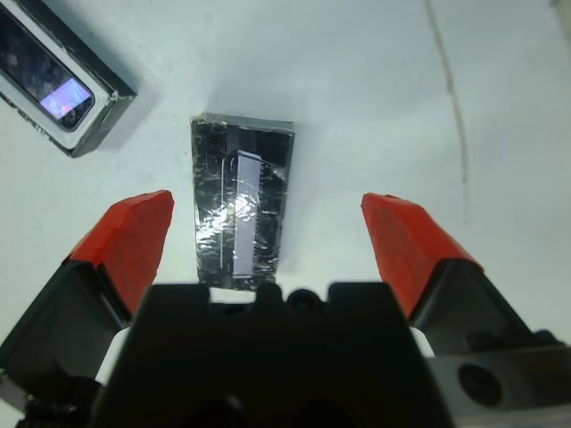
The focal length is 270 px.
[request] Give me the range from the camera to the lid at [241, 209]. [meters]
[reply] 0.168 m.
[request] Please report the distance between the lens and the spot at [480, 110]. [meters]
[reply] 0.152 m.
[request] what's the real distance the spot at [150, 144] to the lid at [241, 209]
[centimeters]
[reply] 7.9 cm.
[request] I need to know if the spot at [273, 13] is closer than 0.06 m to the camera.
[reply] No.
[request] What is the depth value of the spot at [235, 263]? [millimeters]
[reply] 189 mm.
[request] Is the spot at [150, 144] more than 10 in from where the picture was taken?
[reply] No.
